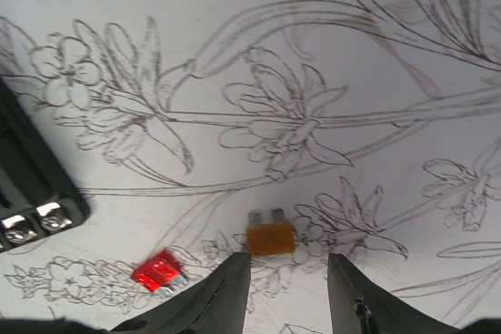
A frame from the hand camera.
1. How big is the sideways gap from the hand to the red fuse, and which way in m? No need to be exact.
Left: 0.05 metres.
